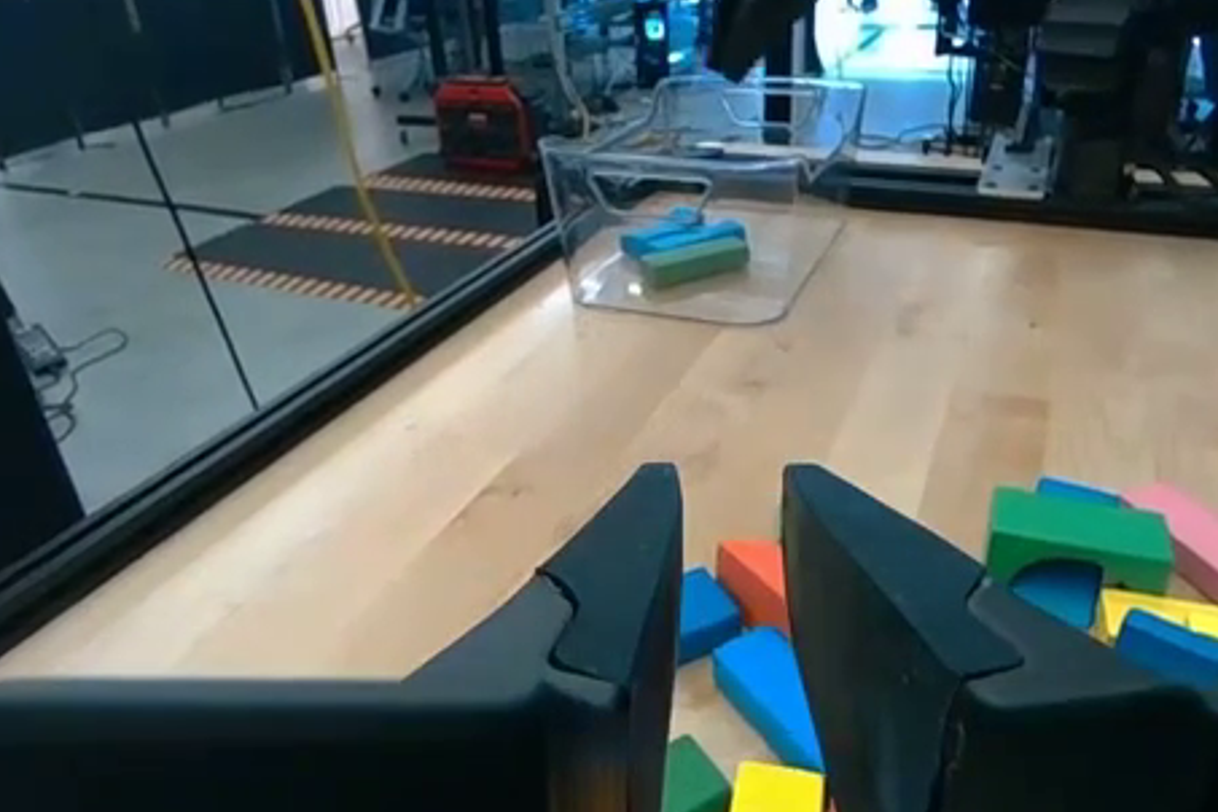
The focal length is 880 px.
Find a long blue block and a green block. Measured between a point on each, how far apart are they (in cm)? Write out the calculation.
Long blue block: at (759, 681), depth ~ 27.7 cm
Green block: at (1047, 528), depth ~ 31.4 cm
Difference across the image ~ 11.7 cm
Depth difference = 31.4 - 27.7 = 3.7 cm
Total distance = sqrt(difference across the image**2 + depth difference**2) = sqrt(11.7**2 + 3.7**2) = 12.3 cm
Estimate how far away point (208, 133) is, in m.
4.87
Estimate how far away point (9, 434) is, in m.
1.31
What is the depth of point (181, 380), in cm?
231.7
